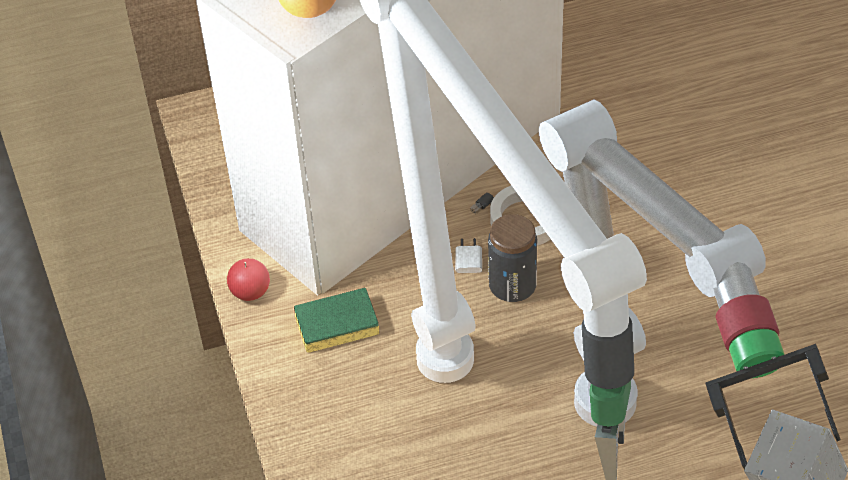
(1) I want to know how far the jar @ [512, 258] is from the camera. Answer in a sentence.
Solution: It's about 247 cm away.
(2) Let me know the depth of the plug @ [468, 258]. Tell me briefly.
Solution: 259 cm, roughly.
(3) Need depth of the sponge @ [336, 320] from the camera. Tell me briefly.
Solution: About 251 cm.
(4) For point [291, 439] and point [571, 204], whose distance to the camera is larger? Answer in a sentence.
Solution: Point [291, 439] is more distant.
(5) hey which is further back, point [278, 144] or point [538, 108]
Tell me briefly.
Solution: Point [538, 108], by depth.
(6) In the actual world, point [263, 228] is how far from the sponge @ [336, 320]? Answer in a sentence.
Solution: I get 19 cm.
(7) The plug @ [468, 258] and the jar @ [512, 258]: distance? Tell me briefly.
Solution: Estimated: 14 cm.
